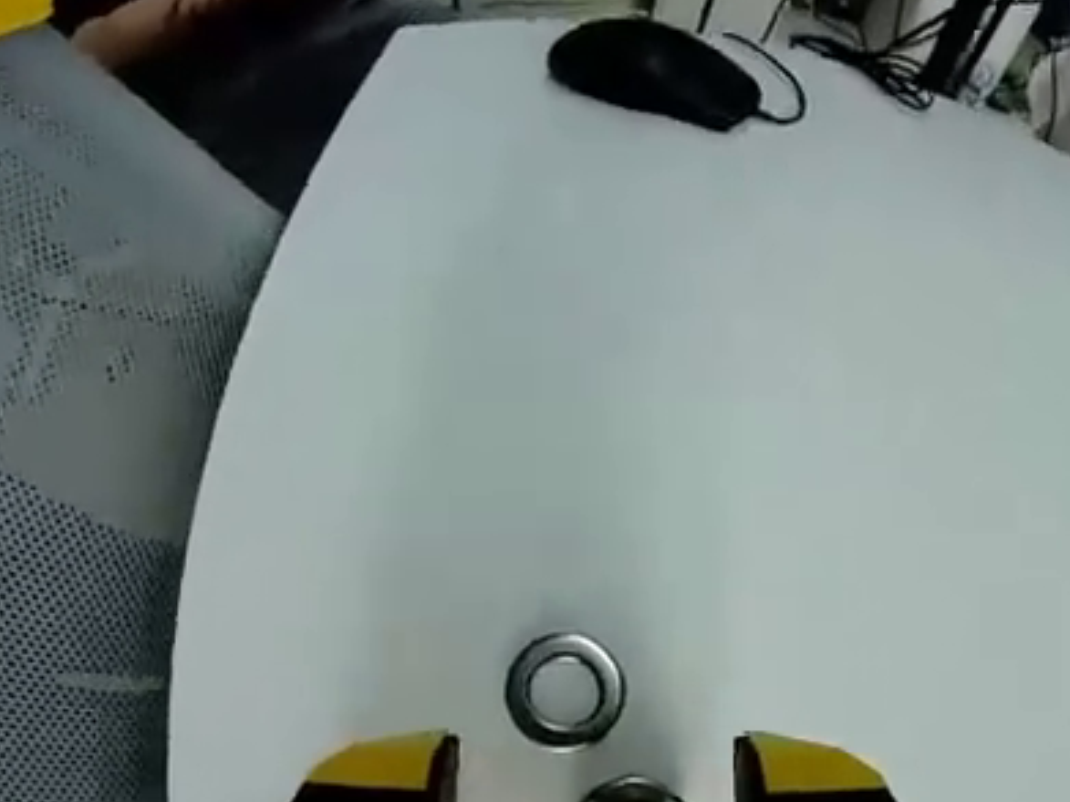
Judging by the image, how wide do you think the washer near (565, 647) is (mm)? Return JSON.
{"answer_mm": 37}
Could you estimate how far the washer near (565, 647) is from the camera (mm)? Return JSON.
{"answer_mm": 176}
